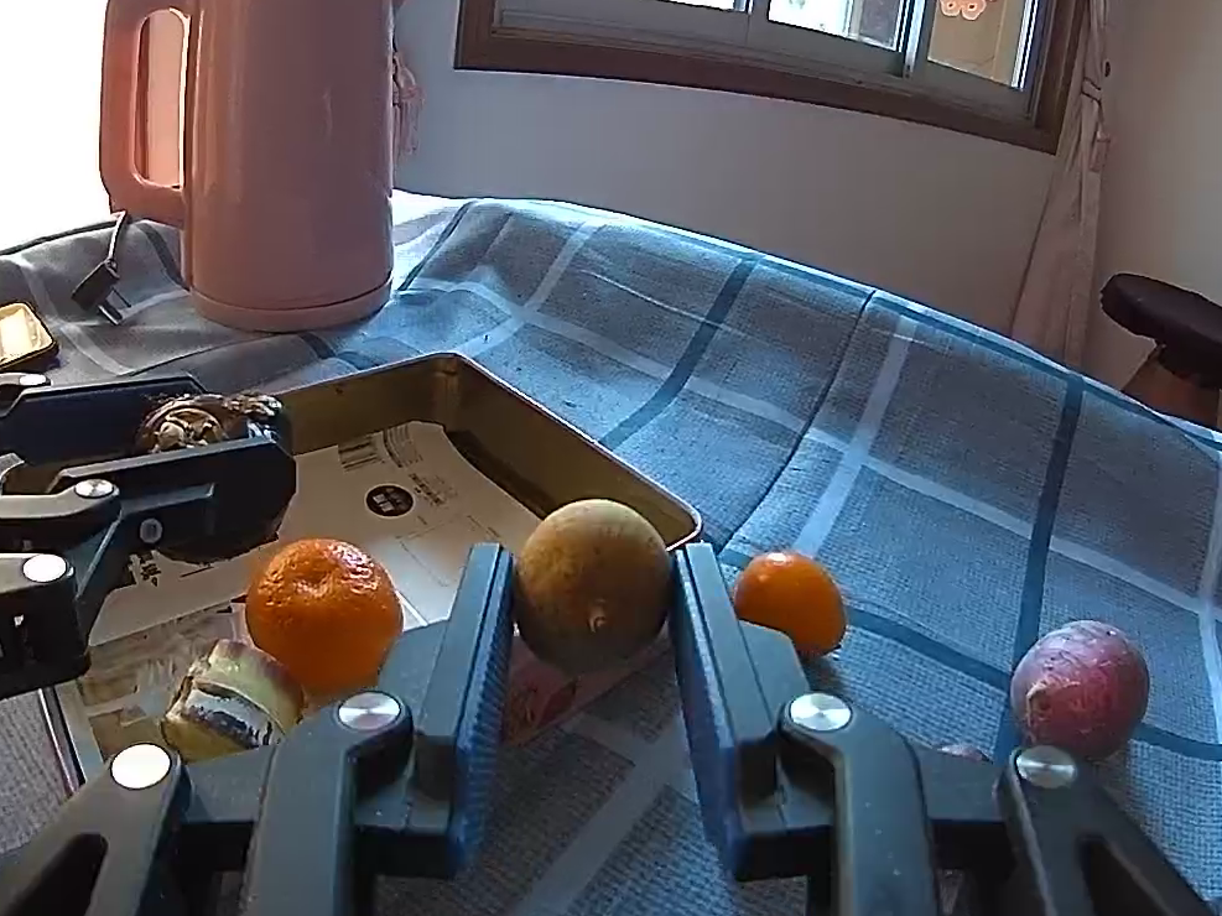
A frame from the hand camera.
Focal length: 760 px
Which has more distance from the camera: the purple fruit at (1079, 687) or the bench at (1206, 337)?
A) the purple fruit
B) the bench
B

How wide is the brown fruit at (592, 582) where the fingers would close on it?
24 millimetres

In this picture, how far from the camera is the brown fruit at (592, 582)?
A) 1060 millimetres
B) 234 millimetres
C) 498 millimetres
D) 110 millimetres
D

